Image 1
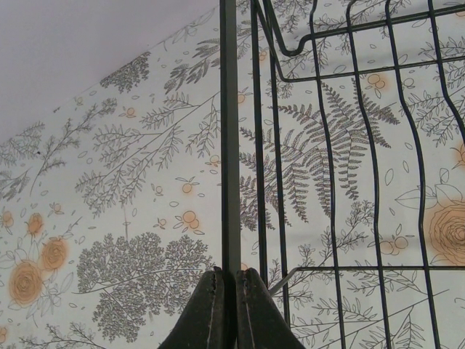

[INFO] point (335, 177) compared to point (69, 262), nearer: Point (335, 177).
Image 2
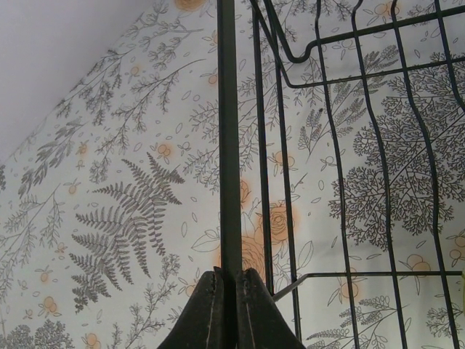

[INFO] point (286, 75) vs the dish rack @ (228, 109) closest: The dish rack @ (228, 109).
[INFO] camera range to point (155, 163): 28.6 centimeters.
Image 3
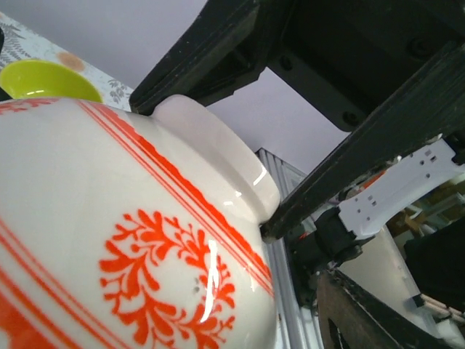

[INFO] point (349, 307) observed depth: 7.1 centimeters.
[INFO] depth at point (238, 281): 6.6 centimeters.
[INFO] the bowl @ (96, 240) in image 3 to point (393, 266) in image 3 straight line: 105.8 centimeters.
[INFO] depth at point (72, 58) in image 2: 31.6 centimeters.
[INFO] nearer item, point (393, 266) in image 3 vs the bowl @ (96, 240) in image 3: The bowl @ (96, 240) in image 3.
